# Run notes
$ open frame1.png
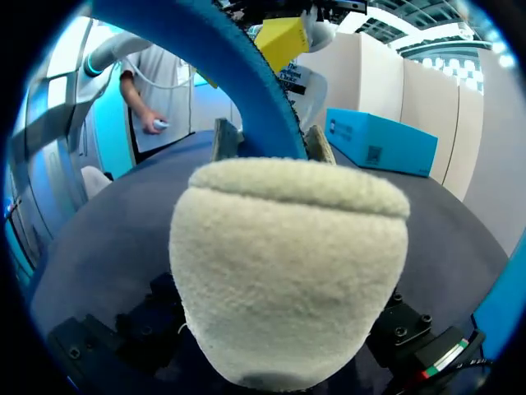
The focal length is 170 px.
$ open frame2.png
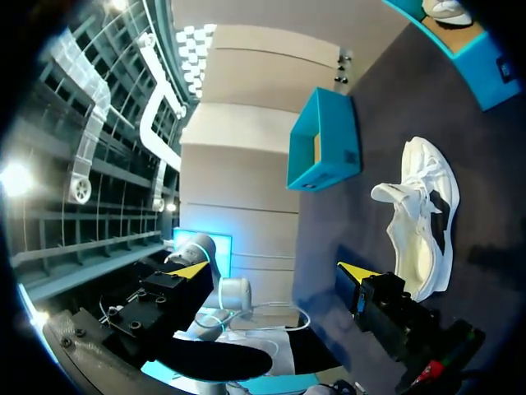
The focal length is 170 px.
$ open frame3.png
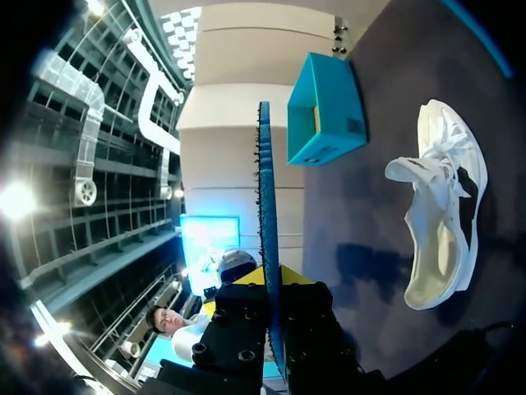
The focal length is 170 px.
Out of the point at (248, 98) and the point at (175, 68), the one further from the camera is the point at (175, 68).
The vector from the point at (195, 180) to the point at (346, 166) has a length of 1.747 m.
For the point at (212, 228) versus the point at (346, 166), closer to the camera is the point at (346, 166).
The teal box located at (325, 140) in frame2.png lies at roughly 0.460 m from the camera.
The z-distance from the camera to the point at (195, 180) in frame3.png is 1.837 m.
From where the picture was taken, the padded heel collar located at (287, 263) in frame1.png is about 0.037 m away.
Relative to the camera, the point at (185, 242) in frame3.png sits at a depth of 1.641 m.
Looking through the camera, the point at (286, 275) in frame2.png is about 2.160 m away.
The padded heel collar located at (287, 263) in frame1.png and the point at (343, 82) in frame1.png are 1.904 m apart.
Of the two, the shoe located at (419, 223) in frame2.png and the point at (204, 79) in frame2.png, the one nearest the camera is the shoe located at (419, 223) in frame2.png.
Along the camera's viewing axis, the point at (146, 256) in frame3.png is 4.832 m out.
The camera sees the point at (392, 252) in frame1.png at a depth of 0.035 m.
